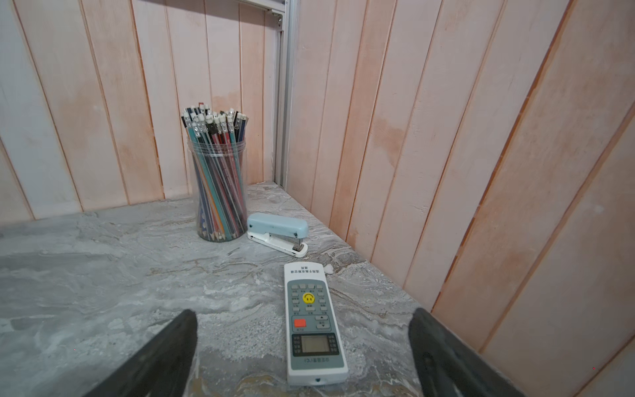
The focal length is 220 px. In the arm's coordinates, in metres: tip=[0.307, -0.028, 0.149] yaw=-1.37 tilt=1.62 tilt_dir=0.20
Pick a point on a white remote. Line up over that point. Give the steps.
White remote: at (316, 360)
Spot straight below the gripper: below the picture
Offset right in the picture ≈ 0.022 m
Offset up in the picture ≈ 0.062 m
Picture right, in the arm's axes = (cos(yaw), sin(yaw)) = (cos(-1.37), sin(-1.37)) = (0.199, -0.980)
Picture up, in the arm's axes = (-sin(yaw), cos(yaw)) = (0.980, 0.199)
Move = offset right × picture right + offset up × picture up = 0.022 × (0.199, -0.980) + 0.062 × (0.980, 0.199) = (0.065, -0.009) m
Goal = tip + move = (0.307, -0.028) + (0.065, -0.009) = (0.372, -0.037) m
Distance to move = √(0.065² + (-0.009)²) = 0.066 m
Lined up before moving (within 0.02 m)? 0.066 ≥ 0.02, so no
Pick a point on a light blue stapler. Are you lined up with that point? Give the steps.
Light blue stapler: at (278, 232)
Spot straight below the gripper: below the picture
Offset right in the picture ≈ -0.027 m
Offset up in the picture ≈ 0.224 m
Picture right, in the arm's axes = (cos(yaw), sin(yaw)) = (cos(-1.37), sin(-1.37)) = (0.199, -0.980)
Picture up, in the arm's axes = (-sin(yaw), cos(yaw)) = (0.980, 0.199)
Move = offset right × picture right + offset up × picture up = -0.027 × (0.199, -0.980) + 0.224 × (0.980, 0.199) = (0.214, 0.071) m
Goal = tip + move = (0.307, -0.028) + (0.214, 0.071) = (0.521, 0.043) m
Distance to move = √(0.214² + 0.071²) = 0.225 m
Lined up (within 0.02 m)? 0.225 ≥ 0.02, so no
